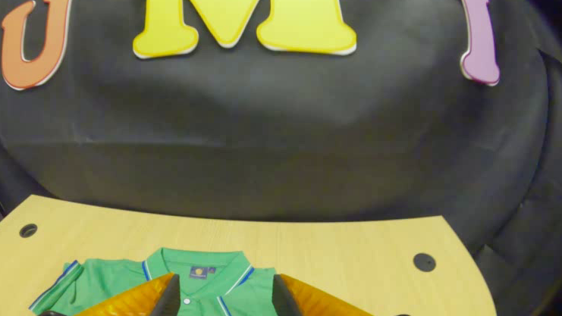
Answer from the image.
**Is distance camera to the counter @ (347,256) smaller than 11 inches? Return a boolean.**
False

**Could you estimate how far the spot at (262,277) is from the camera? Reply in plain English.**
As far as I can tell, the spot at (262,277) is 12.7 inches from the camera.

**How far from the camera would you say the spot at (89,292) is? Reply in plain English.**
The depth of the spot at (89,292) is 9.1 inches.

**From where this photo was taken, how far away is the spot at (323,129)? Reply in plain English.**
The camera's distance to the spot at (323,129) comes out to 15.3 inches.

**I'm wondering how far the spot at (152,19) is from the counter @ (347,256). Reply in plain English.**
A string stretched from the counter @ (347,256) to the spot at (152,19) would measure 22.1 inches.

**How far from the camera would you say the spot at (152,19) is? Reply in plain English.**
From the viewpoint of this photo, the spot at (152,19) is 11.4 inches away.

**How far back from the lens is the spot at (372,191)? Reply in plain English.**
As far as I can tell, the spot at (372,191) is 18.2 inches from the camera.

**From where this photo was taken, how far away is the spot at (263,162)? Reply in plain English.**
In camera coordinates, the spot at (263,162) has a depth of 16.2 inches.

